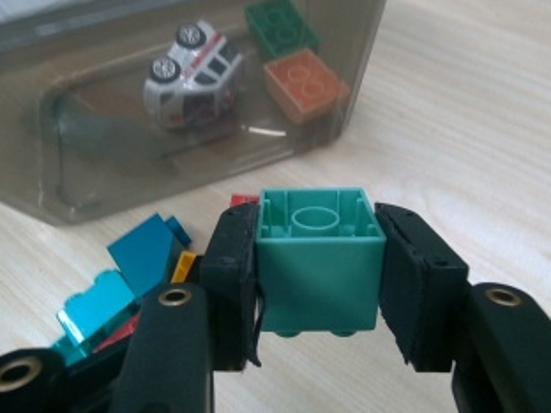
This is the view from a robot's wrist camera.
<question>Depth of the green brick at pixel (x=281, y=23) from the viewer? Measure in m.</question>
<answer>0.137</answer>
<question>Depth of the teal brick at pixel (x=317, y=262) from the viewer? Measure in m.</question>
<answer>0.088</answer>
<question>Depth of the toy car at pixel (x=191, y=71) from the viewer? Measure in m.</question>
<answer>0.142</answer>
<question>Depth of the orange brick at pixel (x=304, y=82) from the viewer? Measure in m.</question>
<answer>0.172</answer>
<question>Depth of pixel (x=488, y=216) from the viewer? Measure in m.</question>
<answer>0.209</answer>
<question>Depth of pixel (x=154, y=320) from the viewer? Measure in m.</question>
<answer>0.062</answer>
